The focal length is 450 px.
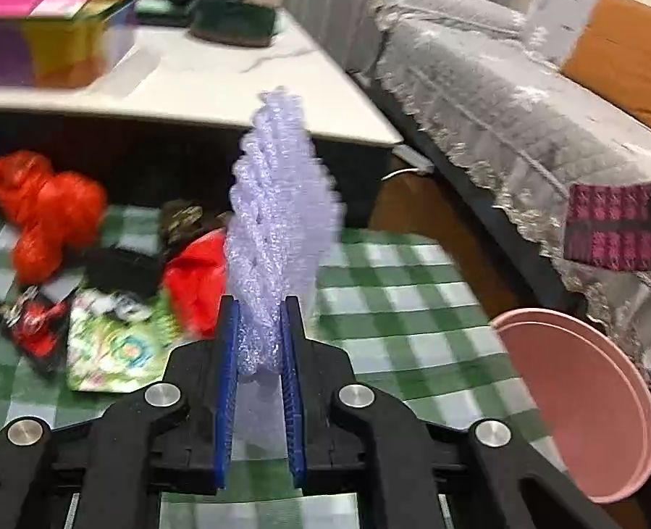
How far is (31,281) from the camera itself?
0.285 meters

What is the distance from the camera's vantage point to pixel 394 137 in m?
0.423

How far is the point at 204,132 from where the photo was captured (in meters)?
0.362

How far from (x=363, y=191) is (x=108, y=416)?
15.42 inches

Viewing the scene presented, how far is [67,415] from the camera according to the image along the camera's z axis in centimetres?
22.7

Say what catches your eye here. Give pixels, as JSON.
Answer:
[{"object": "dark pink wrapper", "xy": [623, 225]}, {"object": "lilac foam fruit net", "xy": [278, 219]}]

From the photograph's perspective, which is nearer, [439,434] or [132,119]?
[439,434]

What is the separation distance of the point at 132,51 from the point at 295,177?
1.449 feet

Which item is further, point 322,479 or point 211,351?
point 211,351

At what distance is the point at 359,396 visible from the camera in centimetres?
8.2

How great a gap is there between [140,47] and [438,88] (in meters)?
1.034

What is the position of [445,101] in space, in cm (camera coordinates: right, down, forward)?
(37.1, -47.0, 123.7)

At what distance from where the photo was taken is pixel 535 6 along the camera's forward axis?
1.634 m

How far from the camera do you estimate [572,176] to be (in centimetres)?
78.5

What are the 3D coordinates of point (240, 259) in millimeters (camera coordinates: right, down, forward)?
(-27, -1, 139)

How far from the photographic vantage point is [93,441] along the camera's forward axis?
6.4 cm

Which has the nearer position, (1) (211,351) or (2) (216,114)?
(1) (211,351)

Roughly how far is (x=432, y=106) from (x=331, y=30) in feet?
3.510
